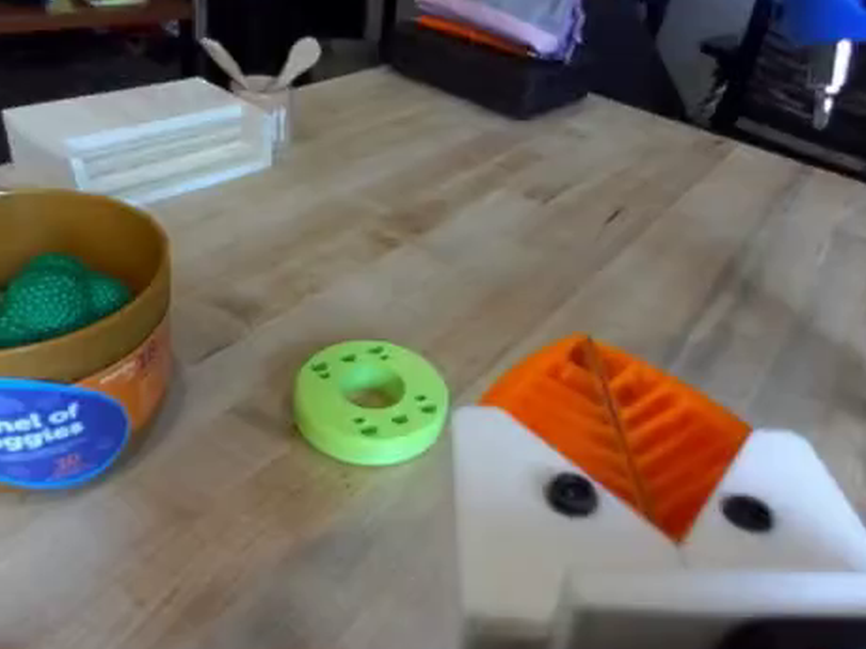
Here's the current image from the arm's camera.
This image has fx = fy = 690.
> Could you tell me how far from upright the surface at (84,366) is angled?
About 3 degrees.
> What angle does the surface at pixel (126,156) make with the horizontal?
About 79 degrees.
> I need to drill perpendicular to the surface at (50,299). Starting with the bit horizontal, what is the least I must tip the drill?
About 57 degrees.
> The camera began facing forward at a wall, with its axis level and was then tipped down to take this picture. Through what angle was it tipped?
About 36 degrees.
